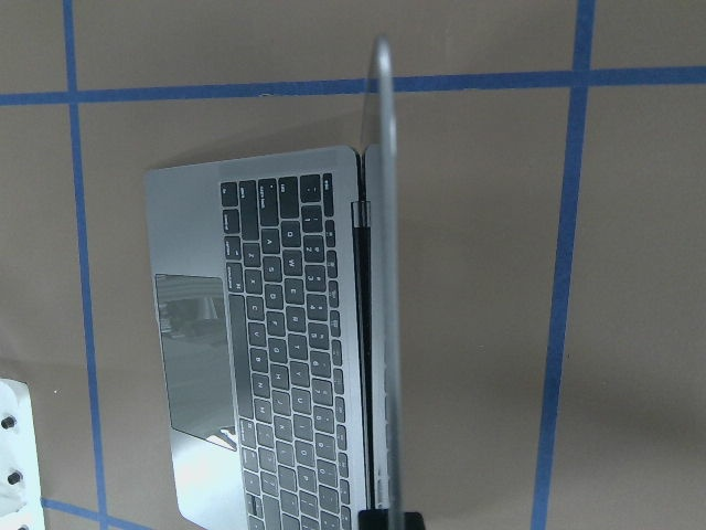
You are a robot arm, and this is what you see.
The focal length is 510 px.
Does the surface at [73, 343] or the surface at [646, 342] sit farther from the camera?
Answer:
The surface at [73, 343].
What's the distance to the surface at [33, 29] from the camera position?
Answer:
The surface at [33, 29] sits about 43.9 centimeters away.
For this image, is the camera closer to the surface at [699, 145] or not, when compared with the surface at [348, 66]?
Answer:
yes
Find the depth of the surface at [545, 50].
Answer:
The camera is 31.5 centimeters from the surface at [545, 50].
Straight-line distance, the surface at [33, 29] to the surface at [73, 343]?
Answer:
About 28.0 centimeters apart.
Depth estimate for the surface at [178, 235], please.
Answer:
Depth: 41.7 centimeters.
